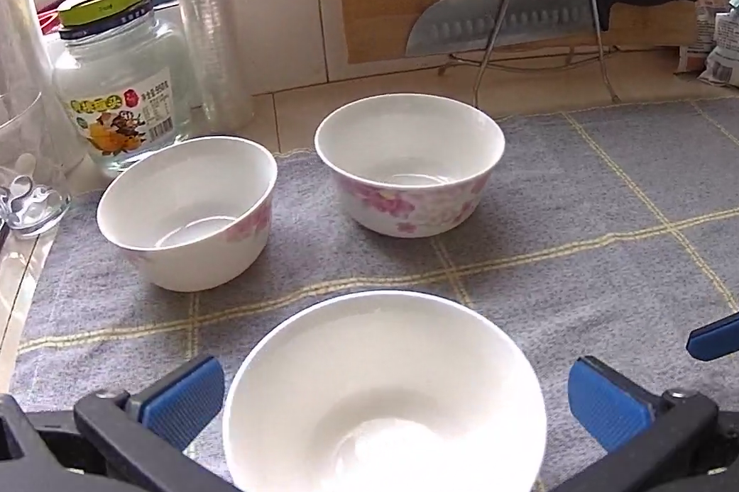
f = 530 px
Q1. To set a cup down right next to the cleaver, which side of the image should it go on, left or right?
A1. Right

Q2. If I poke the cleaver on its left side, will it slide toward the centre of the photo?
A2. No

